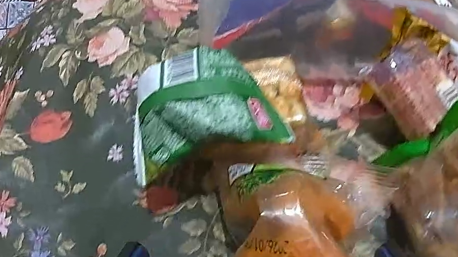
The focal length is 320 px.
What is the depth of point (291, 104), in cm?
15.0
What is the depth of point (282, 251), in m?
0.098
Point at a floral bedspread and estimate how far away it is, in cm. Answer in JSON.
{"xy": [27, 200], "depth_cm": 13.6}
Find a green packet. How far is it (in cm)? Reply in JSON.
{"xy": [197, 97], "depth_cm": 12.1}
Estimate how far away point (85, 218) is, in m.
0.143
